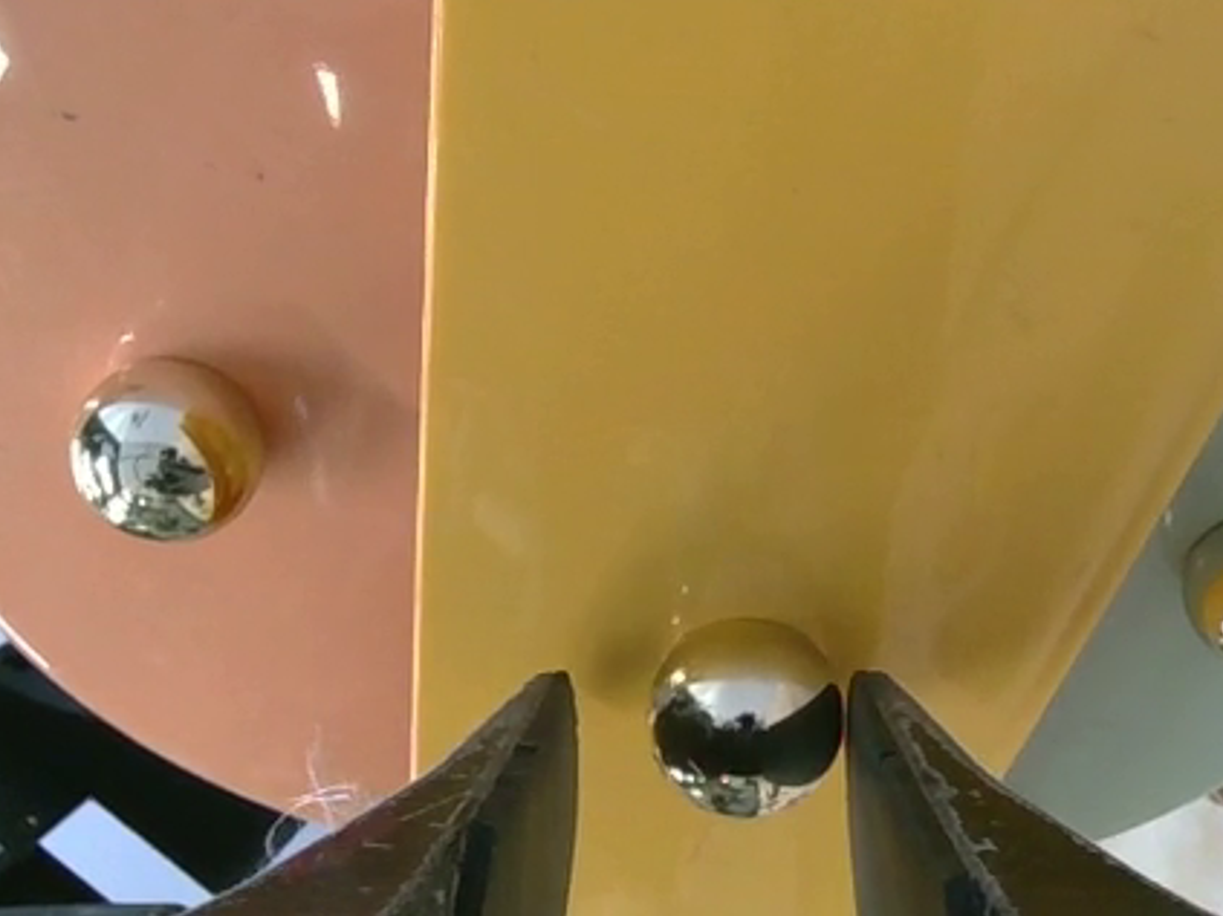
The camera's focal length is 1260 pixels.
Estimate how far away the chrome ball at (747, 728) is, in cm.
14.1
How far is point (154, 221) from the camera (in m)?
0.14
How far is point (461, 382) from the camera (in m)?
0.12
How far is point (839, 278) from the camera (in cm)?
11.1
